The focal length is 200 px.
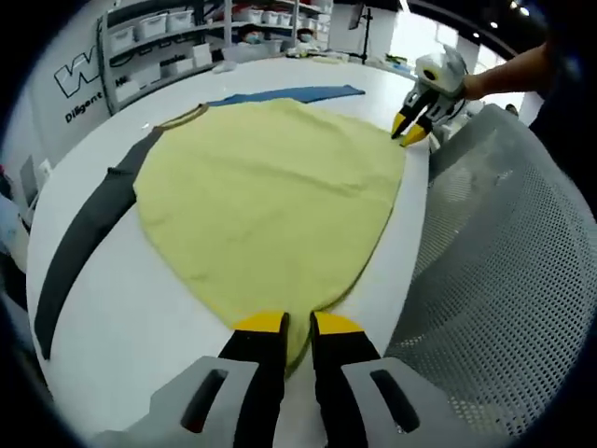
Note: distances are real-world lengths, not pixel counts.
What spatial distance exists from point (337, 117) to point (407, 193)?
0.664 ft

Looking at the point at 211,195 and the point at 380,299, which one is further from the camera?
the point at 211,195

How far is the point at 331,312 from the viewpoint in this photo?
12.7 centimetres

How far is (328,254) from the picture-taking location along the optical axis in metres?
0.154

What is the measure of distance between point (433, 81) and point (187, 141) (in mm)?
395

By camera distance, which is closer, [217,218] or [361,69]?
[217,218]

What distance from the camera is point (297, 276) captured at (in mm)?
141

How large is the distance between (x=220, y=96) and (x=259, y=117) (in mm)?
237

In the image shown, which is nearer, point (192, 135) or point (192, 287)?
point (192, 287)

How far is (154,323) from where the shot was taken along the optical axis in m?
0.105

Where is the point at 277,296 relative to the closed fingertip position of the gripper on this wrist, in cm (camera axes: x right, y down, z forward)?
(-1.5, 0.0, 0.6)

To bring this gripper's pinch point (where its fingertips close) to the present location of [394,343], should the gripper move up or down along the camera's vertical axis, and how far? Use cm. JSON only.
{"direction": "down", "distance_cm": 3.5}

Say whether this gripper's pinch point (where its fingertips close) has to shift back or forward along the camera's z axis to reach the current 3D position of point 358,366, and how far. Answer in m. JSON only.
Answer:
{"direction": "back", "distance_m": 0.066}

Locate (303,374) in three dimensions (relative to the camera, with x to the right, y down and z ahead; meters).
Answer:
(0.001, 0.096, 0.099)

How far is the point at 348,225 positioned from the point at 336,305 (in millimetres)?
73

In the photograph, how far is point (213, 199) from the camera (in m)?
0.180

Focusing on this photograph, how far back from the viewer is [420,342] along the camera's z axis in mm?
103

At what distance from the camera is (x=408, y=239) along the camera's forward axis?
0.168 metres

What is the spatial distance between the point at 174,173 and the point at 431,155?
40.6cm

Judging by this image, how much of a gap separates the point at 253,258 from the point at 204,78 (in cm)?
94.8

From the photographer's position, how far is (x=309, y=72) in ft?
2.208

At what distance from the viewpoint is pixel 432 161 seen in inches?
11.21

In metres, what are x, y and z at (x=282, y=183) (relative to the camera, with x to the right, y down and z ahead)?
(-0.021, -0.041, 0.199)

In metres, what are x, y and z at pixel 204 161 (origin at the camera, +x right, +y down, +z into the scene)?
(-0.121, -0.076, 0.216)

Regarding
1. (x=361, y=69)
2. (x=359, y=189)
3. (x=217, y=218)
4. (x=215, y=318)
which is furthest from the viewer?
(x=361, y=69)

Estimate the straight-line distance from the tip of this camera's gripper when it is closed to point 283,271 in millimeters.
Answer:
27

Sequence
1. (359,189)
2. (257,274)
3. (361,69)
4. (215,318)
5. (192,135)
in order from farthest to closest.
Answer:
(361,69)
(192,135)
(359,189)
(257,274)
(215,318)
